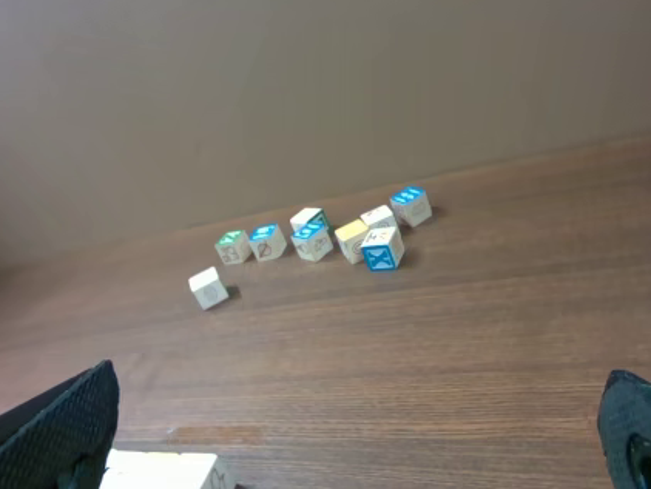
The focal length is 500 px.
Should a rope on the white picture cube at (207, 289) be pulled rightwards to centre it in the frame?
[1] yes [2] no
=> 1
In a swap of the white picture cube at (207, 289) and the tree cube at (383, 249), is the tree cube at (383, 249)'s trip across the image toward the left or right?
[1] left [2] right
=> 1
